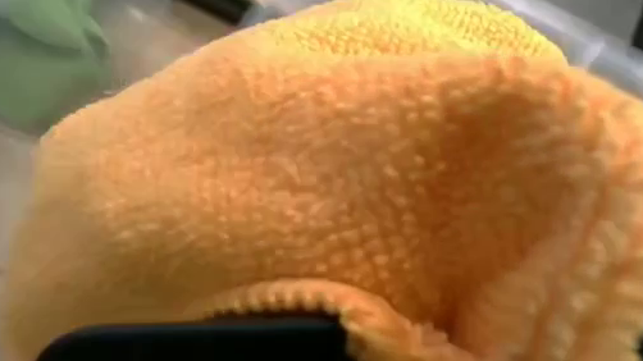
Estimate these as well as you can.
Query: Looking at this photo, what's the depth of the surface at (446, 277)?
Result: About 0.064 meters
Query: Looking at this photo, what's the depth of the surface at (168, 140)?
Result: About 0.079 meters
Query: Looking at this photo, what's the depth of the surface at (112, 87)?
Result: About 0.313 meters
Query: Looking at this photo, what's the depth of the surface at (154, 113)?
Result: About 0.083 meters
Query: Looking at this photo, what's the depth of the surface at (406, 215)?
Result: About 0.063 meters
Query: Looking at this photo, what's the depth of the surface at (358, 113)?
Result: About 0.065 meters
